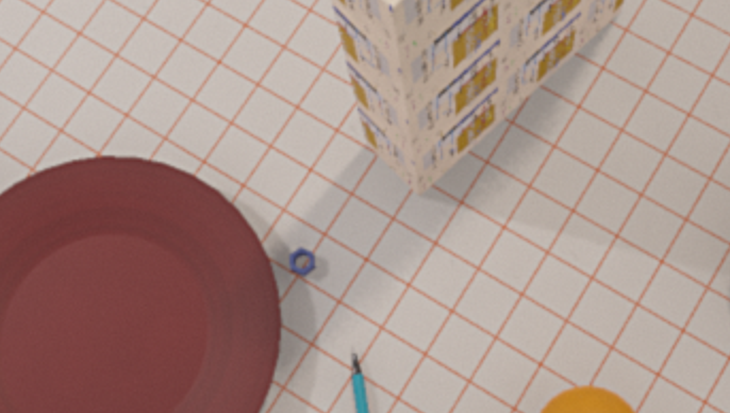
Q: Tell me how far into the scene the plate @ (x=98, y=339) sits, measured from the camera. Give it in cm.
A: 86.8 centimeters
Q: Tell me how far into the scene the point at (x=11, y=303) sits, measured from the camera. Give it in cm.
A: 88.0 centimeters
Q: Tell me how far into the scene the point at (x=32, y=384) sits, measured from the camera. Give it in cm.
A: 86.3 centimeters
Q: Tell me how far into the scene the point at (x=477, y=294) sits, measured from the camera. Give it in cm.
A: 85.9 centimeters
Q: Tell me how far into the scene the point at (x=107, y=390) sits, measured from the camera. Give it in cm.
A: 85.7 centimeters
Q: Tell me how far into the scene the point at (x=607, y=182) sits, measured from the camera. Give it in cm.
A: 87.4 centimeters
